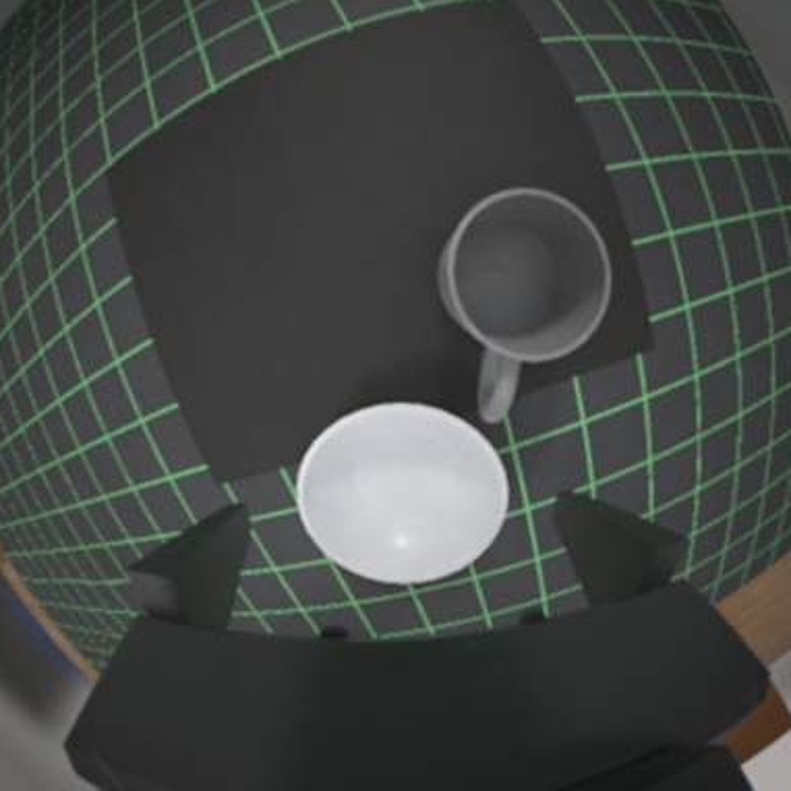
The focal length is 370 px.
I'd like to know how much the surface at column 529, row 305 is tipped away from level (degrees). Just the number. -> 0
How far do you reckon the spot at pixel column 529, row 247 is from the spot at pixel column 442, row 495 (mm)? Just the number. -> 171
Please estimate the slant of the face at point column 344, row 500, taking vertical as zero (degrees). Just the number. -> 49
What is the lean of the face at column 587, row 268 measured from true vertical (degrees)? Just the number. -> 0
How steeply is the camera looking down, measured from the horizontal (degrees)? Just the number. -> 74
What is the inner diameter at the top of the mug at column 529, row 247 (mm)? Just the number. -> 71
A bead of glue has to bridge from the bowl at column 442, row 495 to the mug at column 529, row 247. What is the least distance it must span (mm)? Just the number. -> 8
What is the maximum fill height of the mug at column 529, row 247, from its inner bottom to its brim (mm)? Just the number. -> 62
